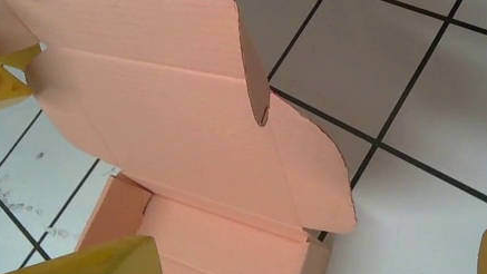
Operator: Approach-axis distance from fingertips to the salmon-pink cardboard paper box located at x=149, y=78, please.
Robot: 4.6 in more.
Operator: what sideways move puts the gripper in line with the salmon-pink cardboard paper box?
Robot: It's 3.0 in left.
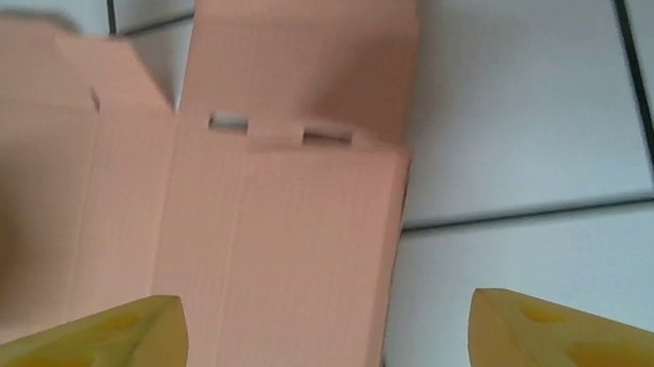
Operator: Approach-axis distance from fingertips to the salmon-pink cardboard paper box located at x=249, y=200, please.
Robot: 4.3 in more.
Operator: what sideways move puts the gripper in line with the salmon-pink cardboard paper box?
Robot: It's 1.1 in left.
